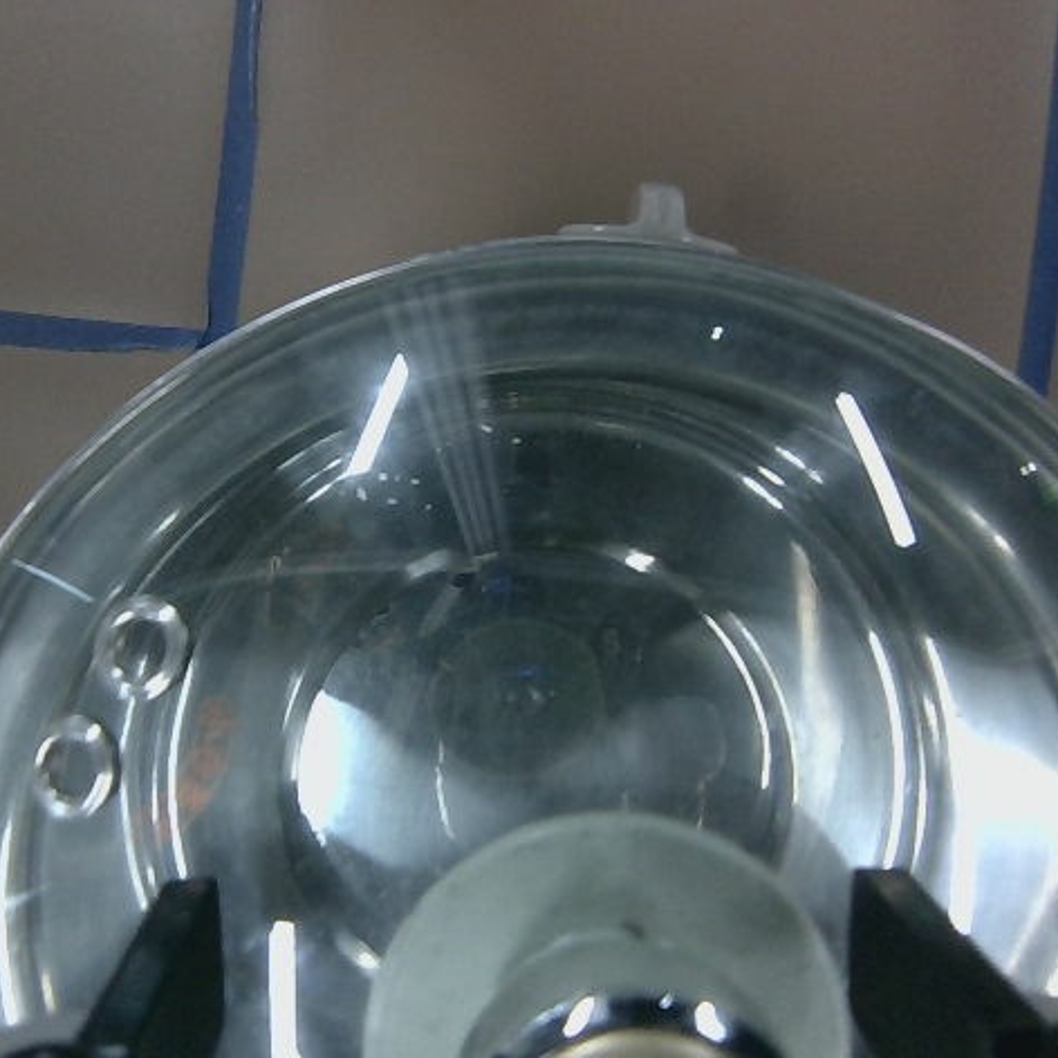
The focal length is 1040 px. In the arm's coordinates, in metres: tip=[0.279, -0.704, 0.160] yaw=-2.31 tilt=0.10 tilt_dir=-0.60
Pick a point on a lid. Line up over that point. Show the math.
Lid: at (626, 545)
Spot straight below the gripper: (529, 902)
Offset right in the image ~ 0.033 m
Offset up in the image ~ 0.052 m
Image right, in the arm's axes = (cos(yaw), sin(yaw)) = (cos(-2.31), sin(-2.31)) = (-0.674, -0.739)
Image up, in the arm's axes = (-sin(yaw), cos(yaw)) = (0.739, -0.674)
Move = offset right * image right + offset up * image up = 0.033 * (-0.674, -0.739) + 0.052 * (0.739, -0.674) = (0.016, -0.059) m
Target = tip + move = (0.279, -0.704) + (0.016, -0.059) = (0.295, -0.763) m
Distance to move = sqrt(0.016**2 + (-0.059)**2) = 0.061 m
Lined up already (within 0.02 m)? 0.061 >= 0.02, so no
